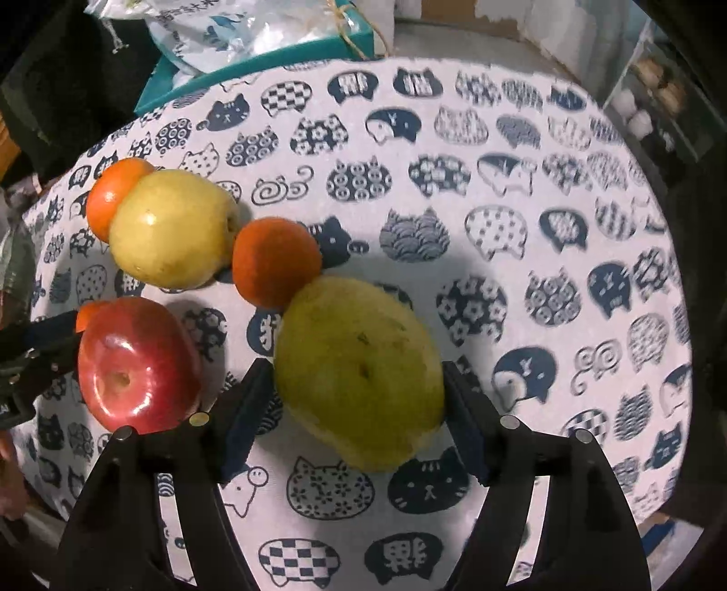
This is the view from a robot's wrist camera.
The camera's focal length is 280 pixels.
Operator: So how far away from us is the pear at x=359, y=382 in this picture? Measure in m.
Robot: 0.08 m
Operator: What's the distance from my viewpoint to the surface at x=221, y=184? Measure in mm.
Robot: 175 mm
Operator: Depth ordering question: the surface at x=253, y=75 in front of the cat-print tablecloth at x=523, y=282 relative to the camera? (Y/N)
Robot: N
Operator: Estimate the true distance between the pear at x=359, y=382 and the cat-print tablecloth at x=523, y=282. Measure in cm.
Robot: 12 cm
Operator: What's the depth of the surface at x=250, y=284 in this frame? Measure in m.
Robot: 0.12 m
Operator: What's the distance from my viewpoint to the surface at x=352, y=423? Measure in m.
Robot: 0.08 m
